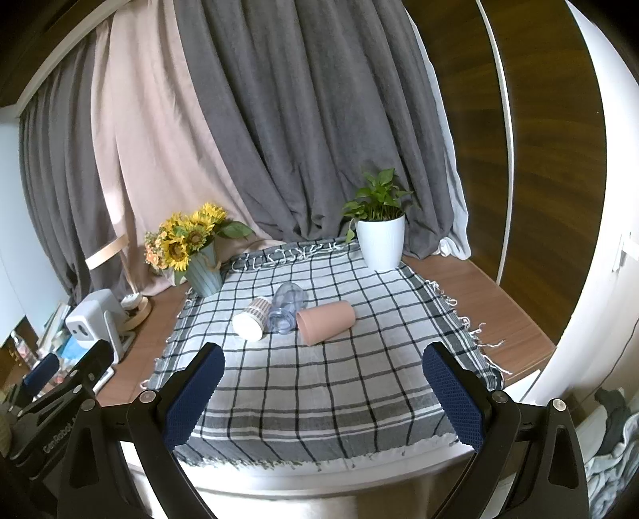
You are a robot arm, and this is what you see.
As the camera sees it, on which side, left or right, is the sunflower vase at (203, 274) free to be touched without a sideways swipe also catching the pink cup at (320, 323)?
left
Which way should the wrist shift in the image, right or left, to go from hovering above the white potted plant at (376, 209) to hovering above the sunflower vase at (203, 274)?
left
